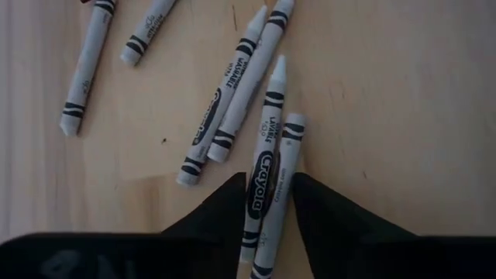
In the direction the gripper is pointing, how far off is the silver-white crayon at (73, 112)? 3 centimetres.
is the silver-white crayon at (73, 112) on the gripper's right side No.
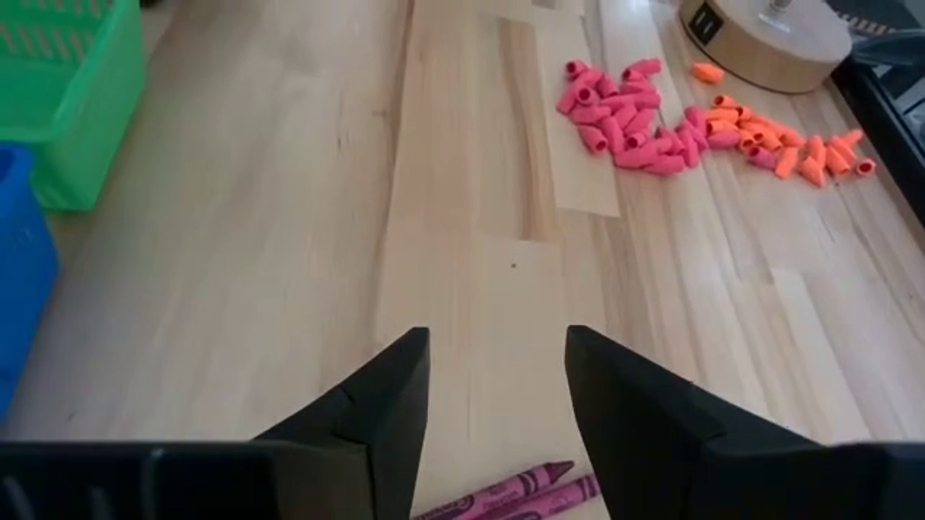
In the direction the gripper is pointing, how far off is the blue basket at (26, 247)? 5 centimetres.
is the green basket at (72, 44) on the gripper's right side No.
